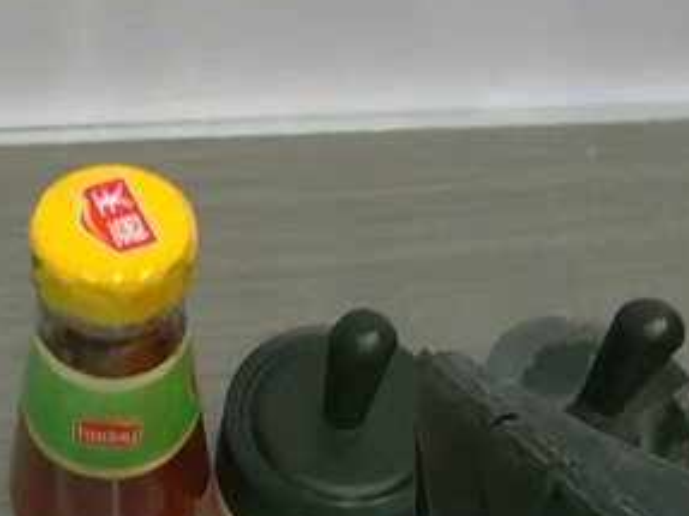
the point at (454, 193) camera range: 49.1 cm
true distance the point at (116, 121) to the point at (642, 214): 25.0 cm
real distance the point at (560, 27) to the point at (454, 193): 10.6 cm
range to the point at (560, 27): 53.0 cm
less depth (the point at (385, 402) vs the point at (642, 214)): the point at (385, 402)
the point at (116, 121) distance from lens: 50.0 cm
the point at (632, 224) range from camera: 49.8 cm
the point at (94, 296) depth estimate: 18.7 cm
